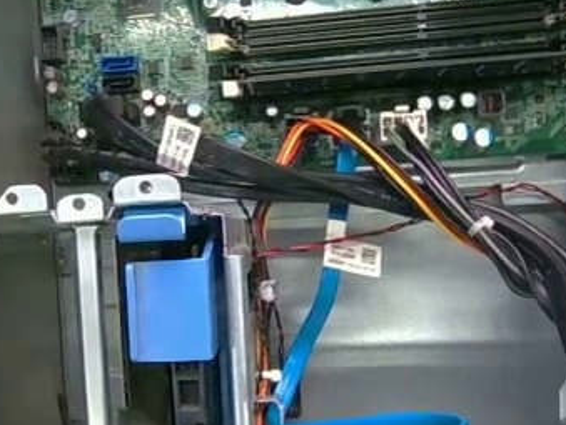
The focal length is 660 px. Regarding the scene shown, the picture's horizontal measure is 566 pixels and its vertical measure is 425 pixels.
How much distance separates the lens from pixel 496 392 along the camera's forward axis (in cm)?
32.2

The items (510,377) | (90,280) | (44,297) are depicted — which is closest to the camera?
(90,280)

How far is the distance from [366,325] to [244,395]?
0.510 feet

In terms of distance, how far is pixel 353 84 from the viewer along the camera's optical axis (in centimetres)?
29.3

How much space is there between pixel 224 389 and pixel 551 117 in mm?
204

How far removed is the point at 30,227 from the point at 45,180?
0.382ft

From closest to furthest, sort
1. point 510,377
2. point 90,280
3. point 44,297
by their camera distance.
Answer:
point 90,280 < point 44,297 < point 510,377

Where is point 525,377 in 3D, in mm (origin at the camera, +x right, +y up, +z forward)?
(112, -78, 322)

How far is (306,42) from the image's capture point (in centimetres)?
30.3

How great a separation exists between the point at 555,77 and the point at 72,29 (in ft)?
0.71

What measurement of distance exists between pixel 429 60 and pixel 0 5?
0.18 metres

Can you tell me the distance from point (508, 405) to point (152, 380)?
211 millimetres

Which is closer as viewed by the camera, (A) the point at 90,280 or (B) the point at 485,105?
(A) the point at 90,280

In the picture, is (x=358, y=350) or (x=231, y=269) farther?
(x=358, y=350)

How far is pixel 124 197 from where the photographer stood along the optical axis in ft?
0.54

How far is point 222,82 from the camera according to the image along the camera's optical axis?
0.29 meters

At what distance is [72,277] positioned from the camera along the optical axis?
321 millimetres

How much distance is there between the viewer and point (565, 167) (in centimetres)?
31.4

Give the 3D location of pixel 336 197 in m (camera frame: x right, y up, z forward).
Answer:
(0.019, 0.005, 0.255)

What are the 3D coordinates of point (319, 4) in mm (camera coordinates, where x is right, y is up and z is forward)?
(15, 93, 310)

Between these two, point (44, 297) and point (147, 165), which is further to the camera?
point (44, 297)

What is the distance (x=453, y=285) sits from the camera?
324 millimetres

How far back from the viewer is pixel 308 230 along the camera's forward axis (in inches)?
12.32
